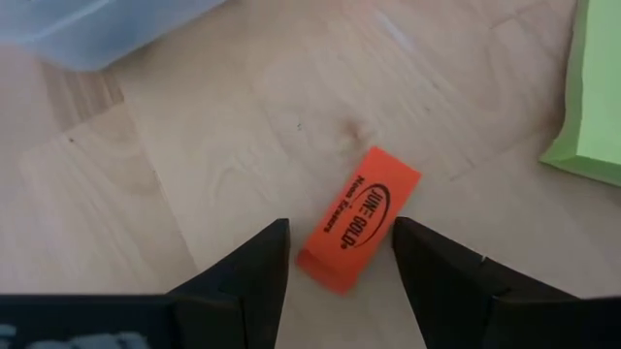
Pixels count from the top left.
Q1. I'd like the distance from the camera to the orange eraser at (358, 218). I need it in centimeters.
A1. 10.3

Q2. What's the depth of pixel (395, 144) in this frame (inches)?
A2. 4.4

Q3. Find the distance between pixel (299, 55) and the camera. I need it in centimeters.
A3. 11.9

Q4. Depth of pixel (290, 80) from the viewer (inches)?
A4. 4.6

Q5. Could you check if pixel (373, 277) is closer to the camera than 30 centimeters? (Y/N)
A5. Y.

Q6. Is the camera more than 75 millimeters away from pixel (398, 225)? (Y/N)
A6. Y.

